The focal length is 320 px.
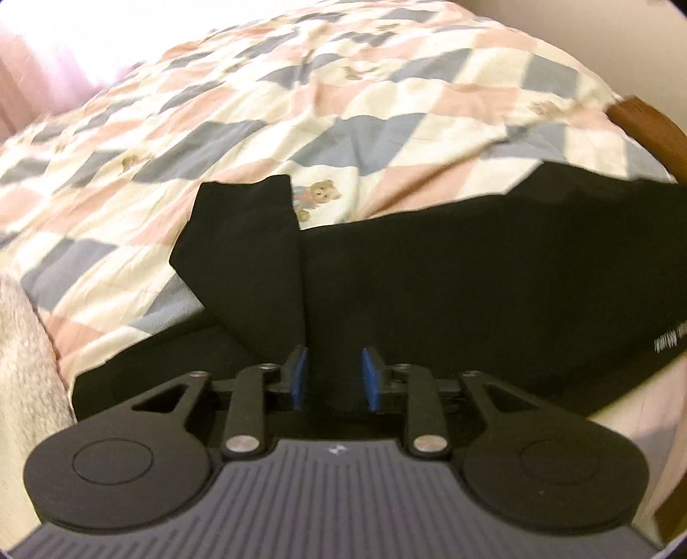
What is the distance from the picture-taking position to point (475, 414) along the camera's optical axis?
0.239ft

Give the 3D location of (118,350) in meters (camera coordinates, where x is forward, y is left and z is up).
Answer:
(0.259, 0.219, -0.073)

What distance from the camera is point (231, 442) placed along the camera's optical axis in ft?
0.198

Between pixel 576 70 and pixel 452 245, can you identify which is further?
pixel 576 70

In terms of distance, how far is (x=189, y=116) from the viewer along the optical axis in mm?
470

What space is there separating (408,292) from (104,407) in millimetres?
298

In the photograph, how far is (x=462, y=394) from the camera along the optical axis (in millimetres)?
86

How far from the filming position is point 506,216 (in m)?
0.263

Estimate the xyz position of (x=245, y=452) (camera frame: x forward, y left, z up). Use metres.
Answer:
(0.057, 0.019, -0.036)

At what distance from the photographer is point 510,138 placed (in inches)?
15.38

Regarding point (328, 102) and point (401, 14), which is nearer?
point (328, 102)

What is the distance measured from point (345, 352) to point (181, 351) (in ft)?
0.469

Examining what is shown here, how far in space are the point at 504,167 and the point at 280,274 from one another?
0.975ft

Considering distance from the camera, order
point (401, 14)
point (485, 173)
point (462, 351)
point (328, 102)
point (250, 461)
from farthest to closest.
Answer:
point (401, 14) > point (328, 102) > point (485, 173) > point (462, 351) > point (250, 461)

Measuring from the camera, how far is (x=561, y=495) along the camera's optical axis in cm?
3.7

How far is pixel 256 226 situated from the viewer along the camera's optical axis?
306mm

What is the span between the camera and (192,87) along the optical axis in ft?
1.864

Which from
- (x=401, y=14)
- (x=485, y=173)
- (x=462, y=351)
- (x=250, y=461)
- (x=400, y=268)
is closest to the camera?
(x=250, y=461)

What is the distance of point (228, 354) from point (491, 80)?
600mm

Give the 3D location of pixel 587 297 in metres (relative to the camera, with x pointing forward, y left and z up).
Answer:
(0.225, -0.223, -0.019)

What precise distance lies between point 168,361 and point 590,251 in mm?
403

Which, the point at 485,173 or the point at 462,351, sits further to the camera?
the point at 485,173
